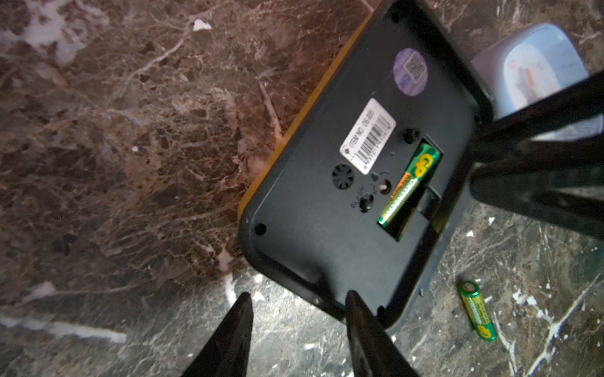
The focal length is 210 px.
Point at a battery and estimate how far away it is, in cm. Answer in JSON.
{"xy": [468, 288], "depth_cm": 16.9}
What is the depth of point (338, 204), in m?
0.106
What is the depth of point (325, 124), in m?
0.103
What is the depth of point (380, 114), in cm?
11.1
